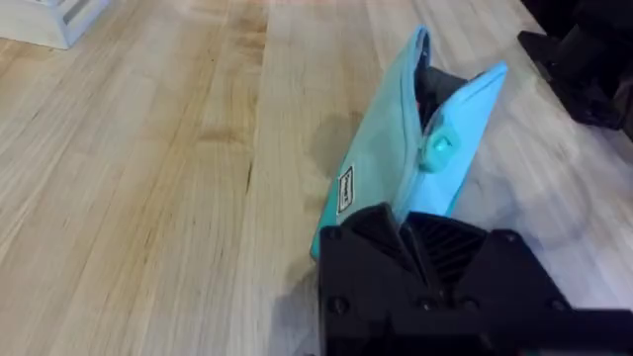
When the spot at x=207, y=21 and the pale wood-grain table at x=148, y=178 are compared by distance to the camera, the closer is the pale wood-grain table at x=148, y=178.
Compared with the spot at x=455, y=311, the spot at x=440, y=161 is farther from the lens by eleven centimetres.
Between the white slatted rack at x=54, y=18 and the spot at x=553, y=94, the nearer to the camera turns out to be the white slatted rack at x=54, y=18.
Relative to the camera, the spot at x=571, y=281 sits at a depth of twenty-nine centimetres.
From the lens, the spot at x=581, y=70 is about forty-eight centimetres away.
